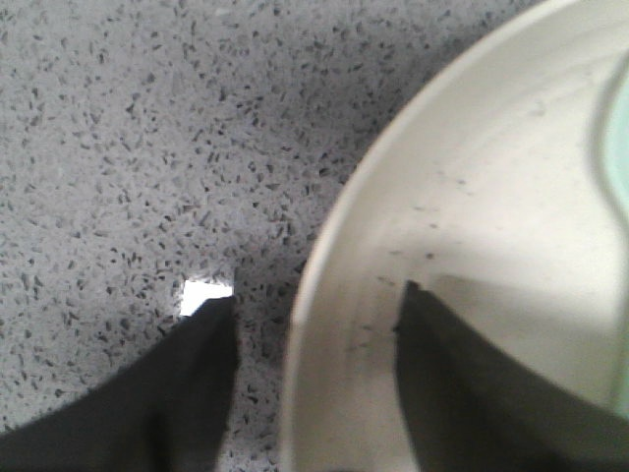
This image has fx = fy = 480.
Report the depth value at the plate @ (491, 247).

12.8 cm.

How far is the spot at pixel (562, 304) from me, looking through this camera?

12.7 cm.

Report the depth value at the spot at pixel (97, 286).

13.7 cm.

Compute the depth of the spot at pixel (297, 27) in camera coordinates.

13.4 cm.

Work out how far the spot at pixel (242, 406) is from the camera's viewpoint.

13.4 cm.

